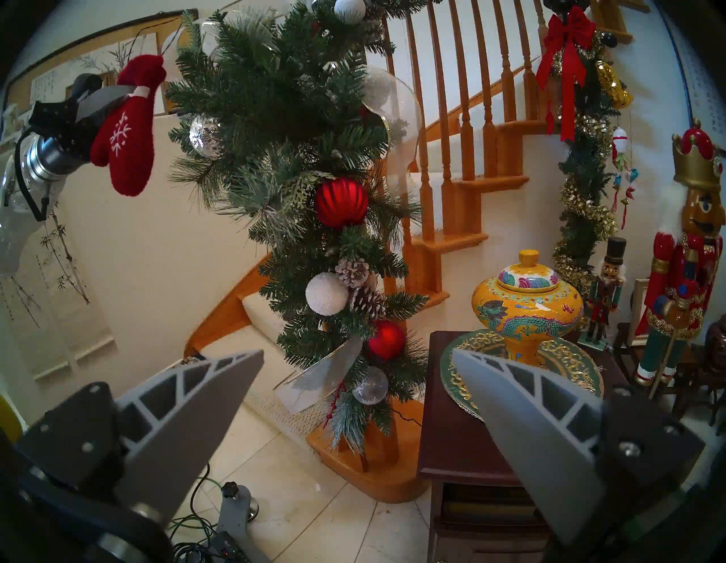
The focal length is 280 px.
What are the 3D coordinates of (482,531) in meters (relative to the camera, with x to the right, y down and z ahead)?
(0.197, 0.399, 0.357)

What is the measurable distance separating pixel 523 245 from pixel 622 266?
0.662 m

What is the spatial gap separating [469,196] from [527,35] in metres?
0.656

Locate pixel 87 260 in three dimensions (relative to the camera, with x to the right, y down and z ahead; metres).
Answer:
(-1.316, -0.088, 1.123)

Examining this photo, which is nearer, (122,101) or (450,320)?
(122,101)

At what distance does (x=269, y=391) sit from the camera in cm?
129.6

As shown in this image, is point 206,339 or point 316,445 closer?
point 316,445

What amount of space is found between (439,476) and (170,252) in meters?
1.675

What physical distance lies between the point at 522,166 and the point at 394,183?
80.4cm

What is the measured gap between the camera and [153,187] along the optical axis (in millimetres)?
1328

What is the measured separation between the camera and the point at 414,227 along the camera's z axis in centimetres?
103.2

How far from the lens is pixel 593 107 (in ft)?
2.154

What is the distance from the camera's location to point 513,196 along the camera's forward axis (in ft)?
3.138

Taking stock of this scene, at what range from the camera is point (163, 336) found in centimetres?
149.0

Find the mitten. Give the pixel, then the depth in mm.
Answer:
(128, 130), 185 mm

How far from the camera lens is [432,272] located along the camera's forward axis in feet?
3.342

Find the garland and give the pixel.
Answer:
(307, 158)

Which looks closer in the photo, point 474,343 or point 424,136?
point 474,343

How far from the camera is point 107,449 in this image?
0.042m
